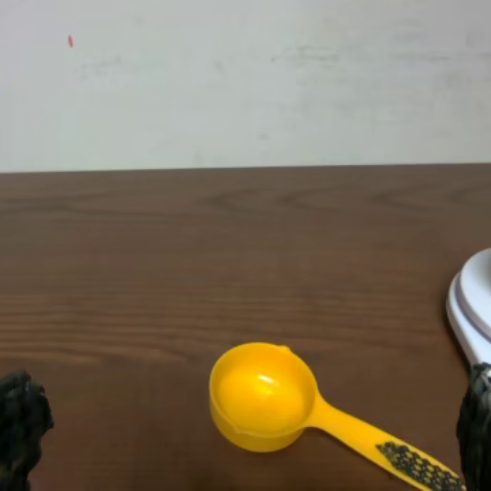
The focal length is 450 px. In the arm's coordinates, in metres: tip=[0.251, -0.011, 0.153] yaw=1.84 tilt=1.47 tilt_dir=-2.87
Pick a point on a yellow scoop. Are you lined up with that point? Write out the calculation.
Yellow scoop: at (269, 403)
Going straight down, the gripper lands: below the image
Error right in the image: about 0.007 m
Error up in the image: about 0.123 m
Image right, in the arm's axes = (cos(yaw), sin(yaw)) = (cos(1.84), sin(1.84)) = (-0.266, 0.964)
Image up, in the arm's axes = (-sin(yaw), cos(yaw)) = (-0.964, -0.266)
Move = error right * image right + error up * image up = 0.007 * (-0.266, 0.964) + 0.123 * (-0.964, -0.266) = (-0.120, -0.026) m
Goal = tip + move = (0.251, -0.011) + (-0.120, -0.026) = (0.131, -0.037) m
Length of the move = sqrt((-0.120)^2 + (-0.026)^2) = 0.123 m
Lined up (within 0.02 m)? 0.123 >= 0.02, so no
